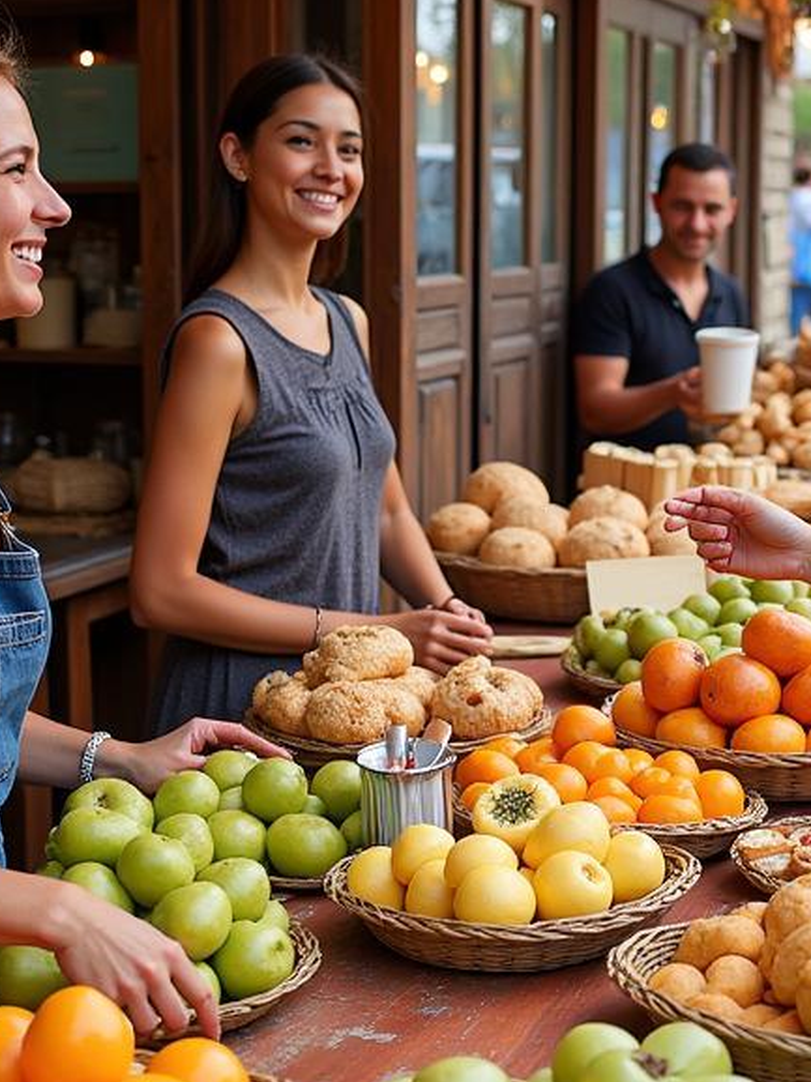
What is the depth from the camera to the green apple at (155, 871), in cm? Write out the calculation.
Opposite edges: (122, 888), (184, 846)
True size across the line of sight ≈ 8.8 cm
Size in the image = √((184 - 122)² + (888 - 846)²) = 75 px
Focal length ≈ 1850 px
Depth = focal length × true size / size in the image = 1850 × 8.8 / 75 = 217.1 cm
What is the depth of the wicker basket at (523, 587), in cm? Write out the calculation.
Opposite edges: (449, 585), (588, 599)
True size across the line of sight ≈ 32.3 cm
Size in the image = √((588 - 449)² + (599 - 585)²) = 140 px
Depth = focal length × true size / size in the image = 1850 × 32.3 / 140 = 426.8 cm
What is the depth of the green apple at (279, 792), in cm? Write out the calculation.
Opposite edges: (268, 758), (268, 826)
True size across the line of sight ≈ 9.2 cm
Size in the image = 826 - 758 = 68 px
Depth = focal length × true size / size in the image = 1850 × 9.2 / 68 = 250.3 cm
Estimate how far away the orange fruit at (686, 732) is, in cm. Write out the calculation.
Opposite edges: (653, 732), (727, 732)
True size across the line of sight ≈ 11.9 cm
Size in the image = 727 - 653 = 74 px
Depth = focal length × true size / size in the image = 1850 × 11.9 / 74 = 297.5 cm
